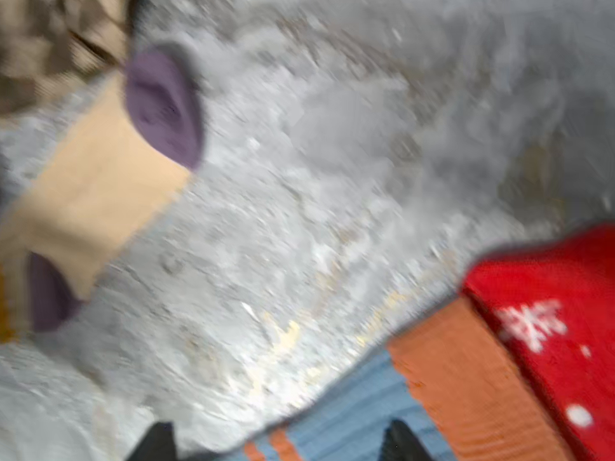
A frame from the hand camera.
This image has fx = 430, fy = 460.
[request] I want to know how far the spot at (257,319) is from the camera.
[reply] 21.6 centimeters.
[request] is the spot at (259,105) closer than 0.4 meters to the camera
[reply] Yep.
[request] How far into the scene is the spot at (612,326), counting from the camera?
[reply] 16.4 centimeters.
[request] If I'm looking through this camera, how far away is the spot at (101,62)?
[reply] 22.8 centimeters.
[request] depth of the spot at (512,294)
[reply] 17.6 centimeters.
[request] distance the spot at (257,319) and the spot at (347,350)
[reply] 4.7 centimeters.
